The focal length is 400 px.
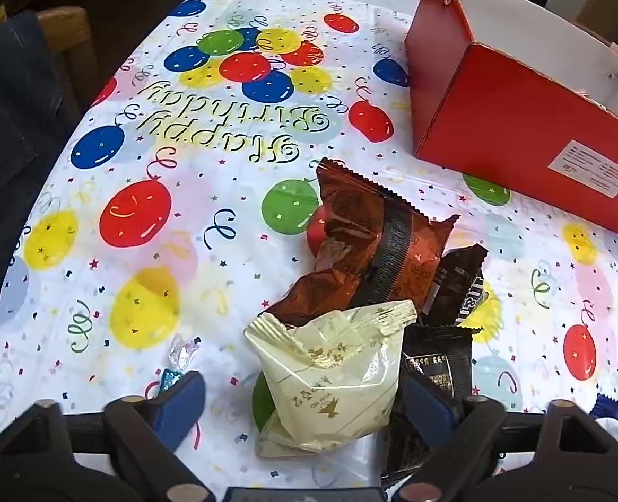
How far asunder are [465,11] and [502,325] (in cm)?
33.6

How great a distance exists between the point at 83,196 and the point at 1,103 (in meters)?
0.243

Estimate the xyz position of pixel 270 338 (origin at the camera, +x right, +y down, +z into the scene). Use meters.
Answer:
(-0.014, 0.031, 0.137)

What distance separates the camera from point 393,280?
0.176m

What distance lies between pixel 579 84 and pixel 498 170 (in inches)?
10.10

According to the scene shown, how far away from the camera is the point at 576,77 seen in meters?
0.370

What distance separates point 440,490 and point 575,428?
46mm

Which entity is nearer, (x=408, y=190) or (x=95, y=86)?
(x=408, y=190)

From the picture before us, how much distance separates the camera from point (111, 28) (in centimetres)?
162.4

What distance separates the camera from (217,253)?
0.221 meters

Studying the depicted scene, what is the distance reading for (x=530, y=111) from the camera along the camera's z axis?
0.225 metres

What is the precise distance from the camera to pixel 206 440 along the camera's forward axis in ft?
0.550

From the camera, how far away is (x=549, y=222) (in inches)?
11.16

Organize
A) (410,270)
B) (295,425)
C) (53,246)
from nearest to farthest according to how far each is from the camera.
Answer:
(295,425) < (410,270) < (53,246)

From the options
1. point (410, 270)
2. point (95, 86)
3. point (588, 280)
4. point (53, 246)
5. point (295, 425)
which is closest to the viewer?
point (295, 425)

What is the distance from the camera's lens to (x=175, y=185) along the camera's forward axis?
0.242 metres

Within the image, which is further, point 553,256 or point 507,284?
point 553,256

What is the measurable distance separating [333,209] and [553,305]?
0.574 feet

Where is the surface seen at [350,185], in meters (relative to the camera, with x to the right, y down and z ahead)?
(0.020, -0.032, 0.195)

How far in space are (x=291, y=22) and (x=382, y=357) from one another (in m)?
0.379

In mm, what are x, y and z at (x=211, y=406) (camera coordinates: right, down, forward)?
(-47, 74, 177)

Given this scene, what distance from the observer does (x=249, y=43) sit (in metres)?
0.345

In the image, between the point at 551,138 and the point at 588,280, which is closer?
the point at 551,138
